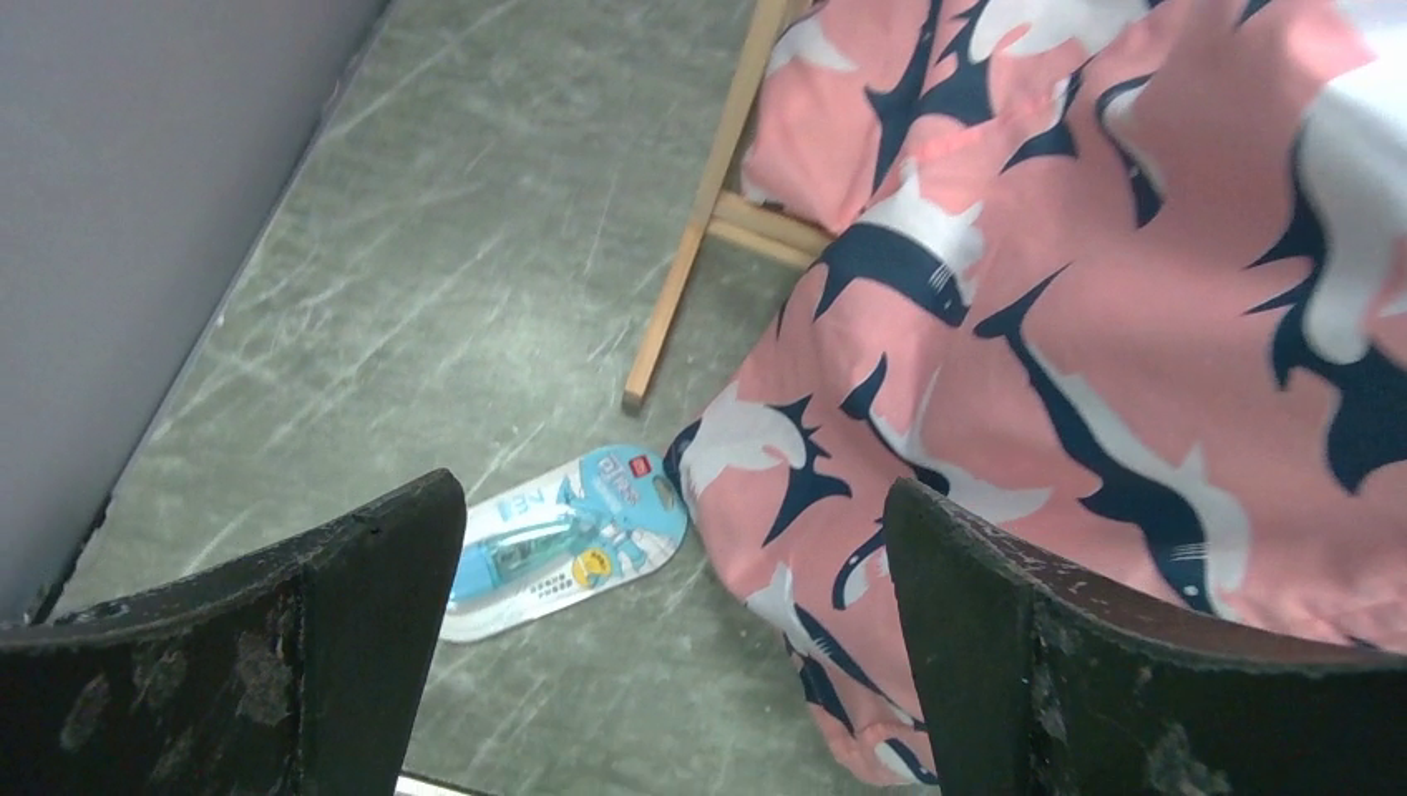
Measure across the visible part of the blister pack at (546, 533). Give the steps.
Actual span ≈ 7.6 cm
Edges: (525, 483), (575, 604)
Apparent span = √((575 − 525)² + (604 − 483)²) = 131 px
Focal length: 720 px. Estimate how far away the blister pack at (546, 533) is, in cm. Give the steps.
Depth = focal length × actual span / apparent span = 720 × 7.6 / 131 = 41.8 cm
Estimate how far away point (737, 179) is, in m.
0.448
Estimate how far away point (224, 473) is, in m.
0.399
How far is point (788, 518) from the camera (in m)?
0.370
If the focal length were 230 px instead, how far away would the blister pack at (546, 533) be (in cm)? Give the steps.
Depth = focal length × actual span / apparent span = 230 × 7.6 / 131 = 13.3 cm
